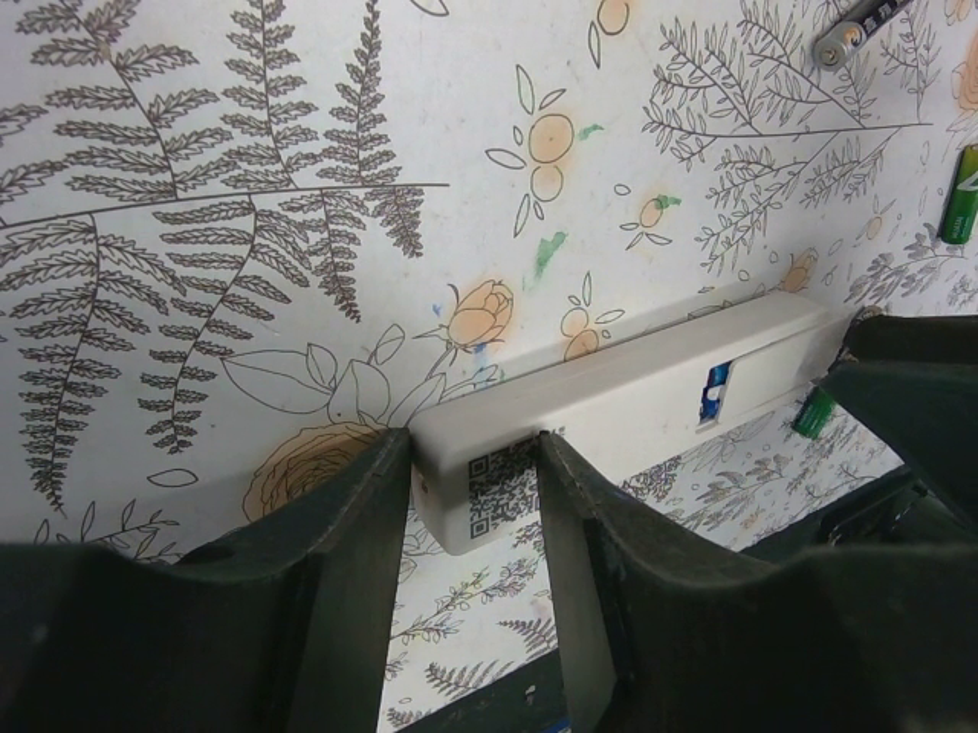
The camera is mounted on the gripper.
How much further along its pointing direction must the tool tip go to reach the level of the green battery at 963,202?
5.5 in more.
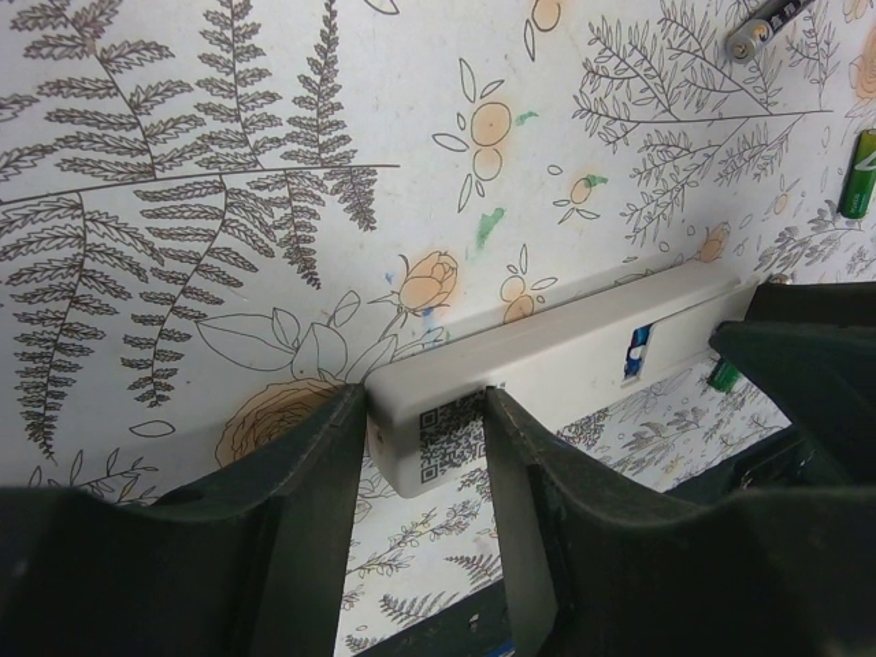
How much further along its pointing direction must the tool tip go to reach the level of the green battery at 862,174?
5.5 in more.
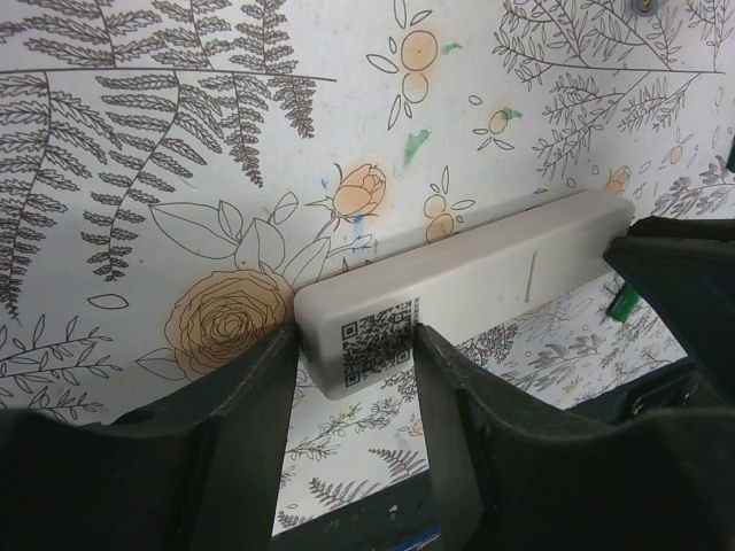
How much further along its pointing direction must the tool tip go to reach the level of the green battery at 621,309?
2.8 in more.
